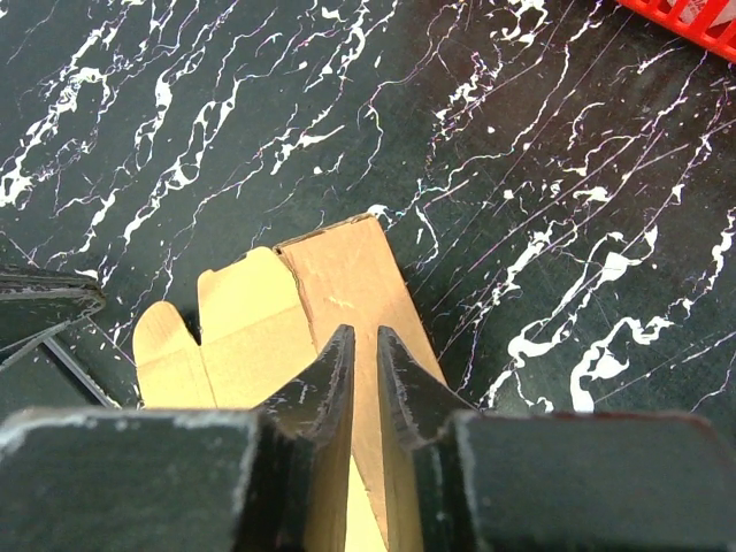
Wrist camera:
Taking depth into account, point [273, 244] and the box seen at [265, 322] are six centimetres apart.
The estimated depth of the box seen at [265, 322] from the camera is thirty-one centimetres.
The picture puts point [619, 86] at a depth of thirty centimetres.
Measured point to point, point [551, 498] and point [699, 104] are thirty-five centimetres apart.
In the comparison between point [273, 244] and point [551, 498], the closer to the camera is point [551, 498].
From the lens, point [159, 138] is about thirty-six centimetres away.
The camera is separated from point [699, 104] by twenty-nine centimetres.
